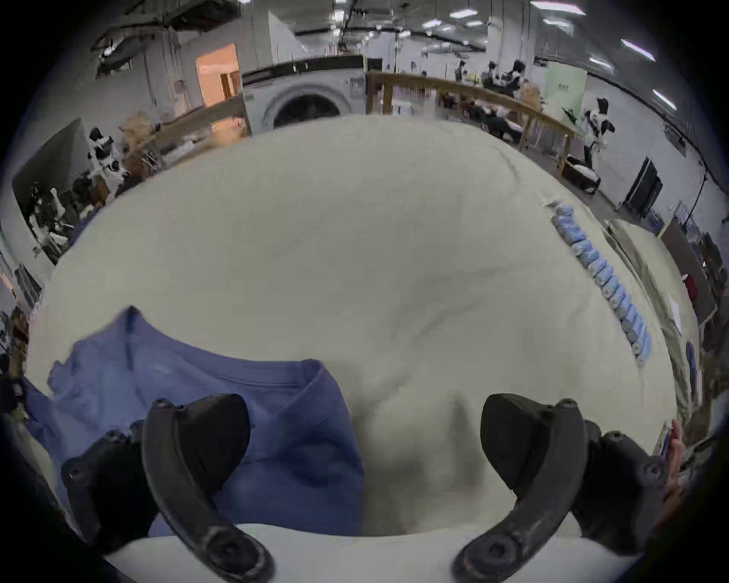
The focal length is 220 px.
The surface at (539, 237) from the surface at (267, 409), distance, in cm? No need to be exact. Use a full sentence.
The segment joining the surface at (539, 237) and the surface at (267, 409) has a length of 32 centimetres.

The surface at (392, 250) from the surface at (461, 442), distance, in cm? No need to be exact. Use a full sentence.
The segment joining the surface at (392, 250) and the surface at (461, 442) has a length of 15 centimetres.

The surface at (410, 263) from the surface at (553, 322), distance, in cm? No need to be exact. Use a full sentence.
The segment joining the surface at (410, 263) and the surface at (553, 322) has a length of 14 centimetres.

